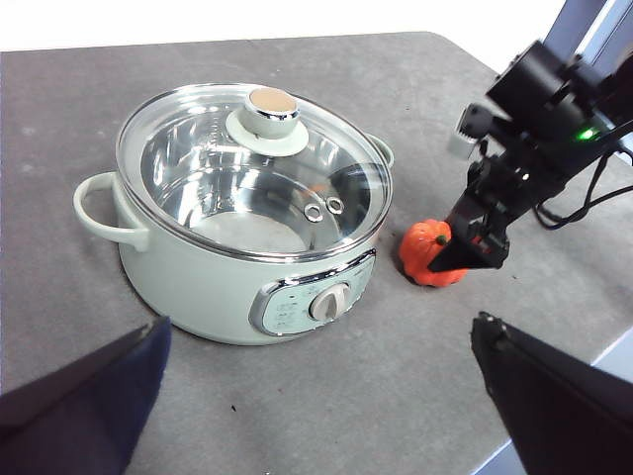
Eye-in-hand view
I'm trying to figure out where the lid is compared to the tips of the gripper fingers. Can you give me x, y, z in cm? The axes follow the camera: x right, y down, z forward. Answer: (-8.0, -10.0, 36.7)
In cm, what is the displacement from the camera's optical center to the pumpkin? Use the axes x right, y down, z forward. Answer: (11.8, -0.1, 50.9)
